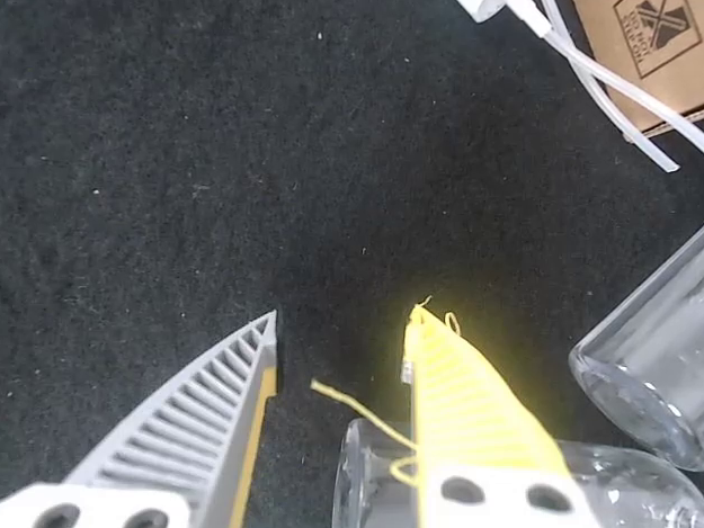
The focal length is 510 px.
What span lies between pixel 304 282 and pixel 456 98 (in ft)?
0.244

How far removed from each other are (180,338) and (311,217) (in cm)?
5.2

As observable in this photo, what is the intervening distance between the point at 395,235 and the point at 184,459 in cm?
9.7

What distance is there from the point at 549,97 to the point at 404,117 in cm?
4.7

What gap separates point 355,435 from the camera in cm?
14.0

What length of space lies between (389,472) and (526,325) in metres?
0.066

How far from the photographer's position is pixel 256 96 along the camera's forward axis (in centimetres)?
15.5

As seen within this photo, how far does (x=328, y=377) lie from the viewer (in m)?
0.153

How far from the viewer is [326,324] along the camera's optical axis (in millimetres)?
153

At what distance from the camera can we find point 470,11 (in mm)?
156

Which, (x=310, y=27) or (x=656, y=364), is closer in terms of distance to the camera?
(x=656, y=364)

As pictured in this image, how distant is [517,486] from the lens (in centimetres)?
7.7

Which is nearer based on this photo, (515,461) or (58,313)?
(515,461)

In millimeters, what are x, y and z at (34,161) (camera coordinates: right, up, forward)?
(-93, 30, 147)

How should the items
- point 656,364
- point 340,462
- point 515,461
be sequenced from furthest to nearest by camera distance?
point 340,462 > point 656,364 > point 515,461

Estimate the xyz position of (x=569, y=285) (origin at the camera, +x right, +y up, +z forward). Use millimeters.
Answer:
(67, -7, 161)

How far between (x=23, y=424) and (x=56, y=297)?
0.037m

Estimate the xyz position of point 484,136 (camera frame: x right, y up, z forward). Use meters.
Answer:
(0.042, 0.040, 0.161)

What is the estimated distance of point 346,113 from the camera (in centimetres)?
15.7

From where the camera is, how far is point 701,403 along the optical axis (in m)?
0.121

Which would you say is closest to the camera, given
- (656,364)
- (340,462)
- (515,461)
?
(515,461)

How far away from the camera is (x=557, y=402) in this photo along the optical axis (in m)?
0.158
